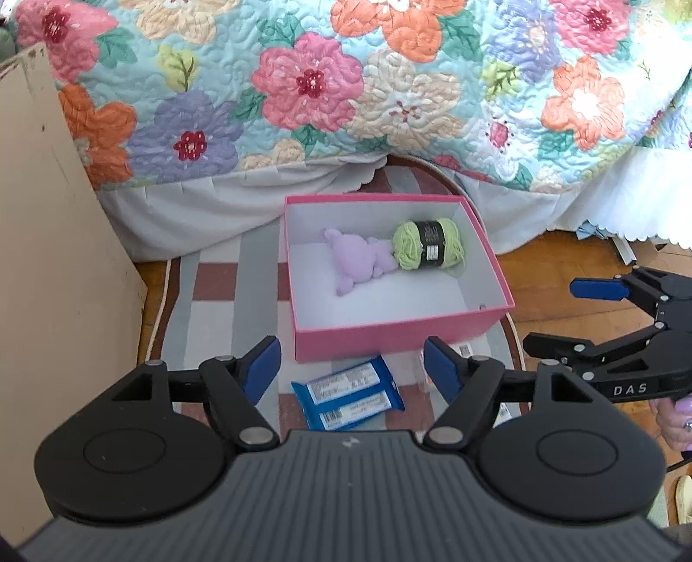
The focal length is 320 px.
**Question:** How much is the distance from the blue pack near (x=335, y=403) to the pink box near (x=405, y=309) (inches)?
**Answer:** approx. 7.2 in

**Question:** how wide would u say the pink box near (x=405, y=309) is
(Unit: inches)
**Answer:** approx. 12.2 in

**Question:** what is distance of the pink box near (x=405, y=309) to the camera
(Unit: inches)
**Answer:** approx. 19.0 in

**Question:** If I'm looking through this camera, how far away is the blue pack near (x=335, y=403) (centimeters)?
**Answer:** approx. 36.9 cm

